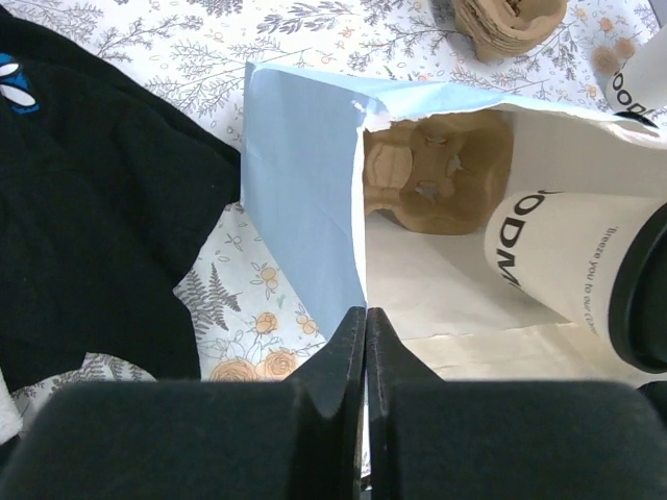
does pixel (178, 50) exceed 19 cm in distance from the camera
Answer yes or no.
yes
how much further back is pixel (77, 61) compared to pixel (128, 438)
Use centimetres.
~35.8 cm
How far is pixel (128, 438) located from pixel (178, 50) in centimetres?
~48.3 cm
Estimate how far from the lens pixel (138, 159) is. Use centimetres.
~38.3 cm
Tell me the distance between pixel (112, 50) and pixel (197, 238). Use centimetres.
~21.3 cm
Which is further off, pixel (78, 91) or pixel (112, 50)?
pixel (112, 50)
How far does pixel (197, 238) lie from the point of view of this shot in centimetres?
~37.2 cm
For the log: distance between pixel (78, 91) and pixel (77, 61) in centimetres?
~3.0 cm
